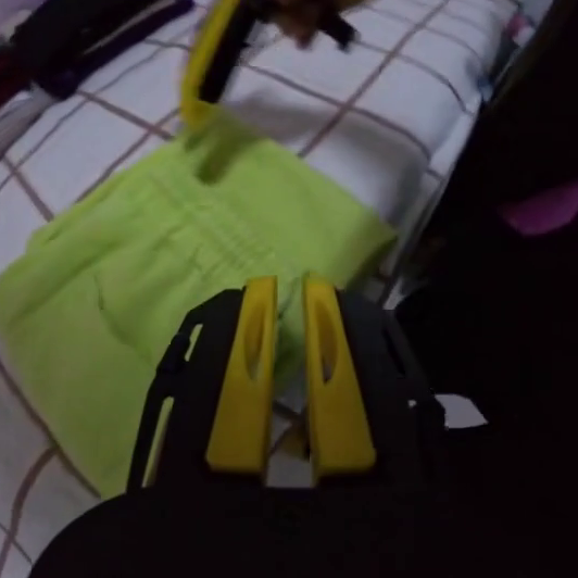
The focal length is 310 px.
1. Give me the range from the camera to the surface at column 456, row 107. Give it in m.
0.438
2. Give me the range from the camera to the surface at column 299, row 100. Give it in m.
0.401
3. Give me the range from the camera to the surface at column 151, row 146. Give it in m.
0.373
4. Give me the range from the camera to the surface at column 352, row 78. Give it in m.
0.418
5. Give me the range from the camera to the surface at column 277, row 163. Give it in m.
0.335
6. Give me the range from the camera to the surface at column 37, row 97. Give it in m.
0.387
